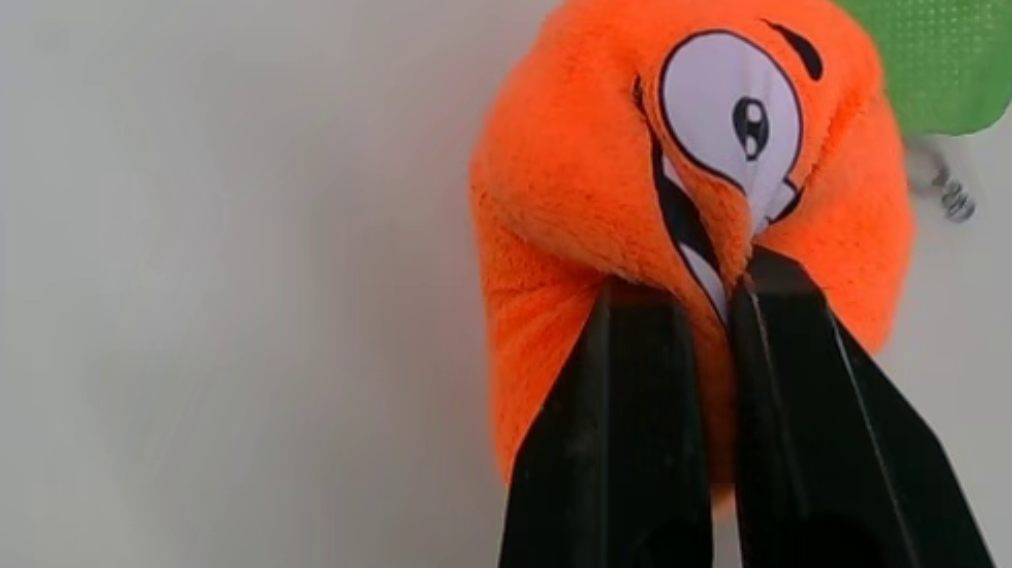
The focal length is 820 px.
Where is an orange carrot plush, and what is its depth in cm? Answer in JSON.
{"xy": [694, 112], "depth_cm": 9.1}
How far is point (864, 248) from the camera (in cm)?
10.3
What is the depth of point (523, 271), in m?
0.10
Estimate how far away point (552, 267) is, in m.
0.10
